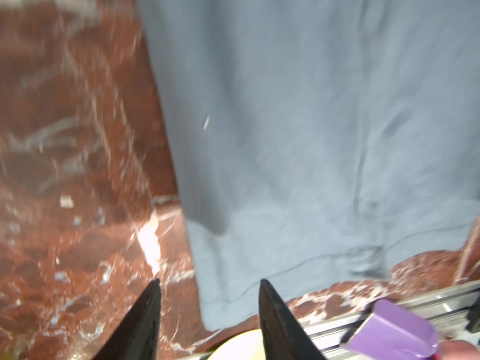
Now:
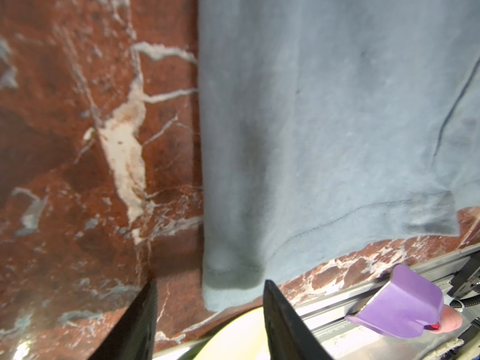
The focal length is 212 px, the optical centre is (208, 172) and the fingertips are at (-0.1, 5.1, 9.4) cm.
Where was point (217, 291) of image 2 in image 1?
[211, 316]
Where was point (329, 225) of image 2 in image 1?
[286, 272]
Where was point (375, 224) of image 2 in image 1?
[327, 270]
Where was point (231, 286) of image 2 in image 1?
[219, 313]
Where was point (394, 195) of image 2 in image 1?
[335, 250]
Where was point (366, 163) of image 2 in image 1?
[302, 232]
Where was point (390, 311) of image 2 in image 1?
[380, 342]
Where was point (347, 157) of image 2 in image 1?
[285, 231]
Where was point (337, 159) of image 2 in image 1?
[277, 232]
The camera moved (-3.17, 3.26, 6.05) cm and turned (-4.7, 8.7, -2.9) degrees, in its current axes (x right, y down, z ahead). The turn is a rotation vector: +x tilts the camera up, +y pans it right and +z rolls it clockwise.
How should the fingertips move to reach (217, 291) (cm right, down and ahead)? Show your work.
In image 1: (211, 316)
Lens distortion: small
Without the rotation = (211, 316) rotated by (4.7, -8.7, 2.9) degrees = (173, 293)
Parallax in x = 173 - 217 = -44 px
Pixels from centre = 173 - 208 = -35 px
Depth = (focal length × move right - pixels from centre × move ahead) / parallax = (212 × (-3.17) - (-35) × 6.05) / (-44) = (-672.04 - (-211.75)) / (-44) = -460.29 / (-44) = 10.5 cm
Right of the camera ≈ 0.4 cm
Down from the camera ≈ 5.5 cm
From the fingertips = (right, down, depth) - fingertips = (0.4, 5.5, 10.5) - (-0.1, 5.1, 9.4) = (0.5, 0.4, 1.1) cm
Would the fingertips close on that exact spot? maybe
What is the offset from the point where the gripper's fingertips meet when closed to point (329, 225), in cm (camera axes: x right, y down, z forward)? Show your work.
In image 1: (286, 272)
Lens distortion: small
Without the rotation = (286, 272) rotated by (4.7, -8.7, 2.9) degrees = (245, 251)
Parallax in x = 245 - 329 = -84 px
Pixels from centre = 245 - 208 = 37 px
Depth = (focal length × move right - pixels from centre × move ahead) / parallax = (212 × (-3.17) - 37 × 6.05) / (-84) = (-672.04 - 223.85) / (-84) = -895.89 / (-84) = 10.7 cm
Right of the camera ≈ 6.1 cm
Down from the camera ≈ 2.5 cm
From the fingertips = (right, down, depth) - fingertips = (6.1, 2.5, 10.7) - (-0.1, 5.1, 9.4) = (6.2, -2.6, 1.3) cm
Would the fingertips close on that exact spot? no
